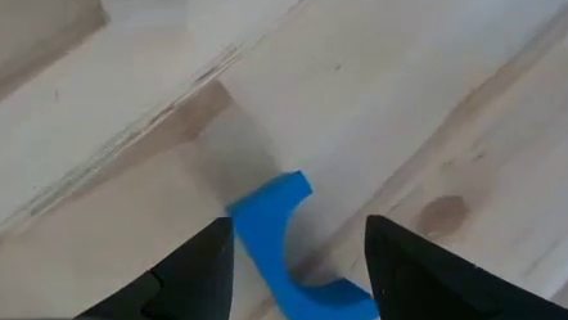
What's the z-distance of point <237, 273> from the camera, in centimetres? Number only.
16.9
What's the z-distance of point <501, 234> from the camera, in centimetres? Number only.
19.7
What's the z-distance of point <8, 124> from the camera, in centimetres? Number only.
15.3
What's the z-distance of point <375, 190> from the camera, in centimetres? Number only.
18.5
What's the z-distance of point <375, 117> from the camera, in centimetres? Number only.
18.7
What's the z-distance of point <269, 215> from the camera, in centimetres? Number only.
15.0
